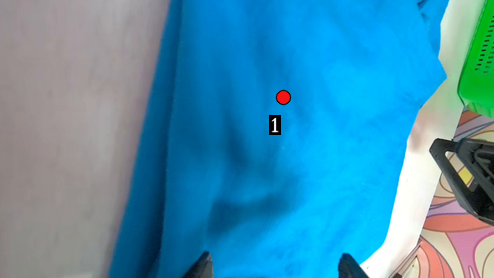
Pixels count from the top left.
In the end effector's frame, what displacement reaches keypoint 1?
right by 0.5 centimetres, up by 6.0 centimetres and forward by 2.8 centimetres
